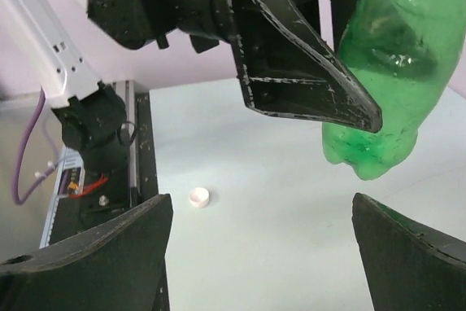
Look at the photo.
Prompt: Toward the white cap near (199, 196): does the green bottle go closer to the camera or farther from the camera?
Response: farther

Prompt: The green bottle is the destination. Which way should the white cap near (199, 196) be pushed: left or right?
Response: right

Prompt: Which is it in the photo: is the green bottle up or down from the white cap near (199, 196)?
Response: up

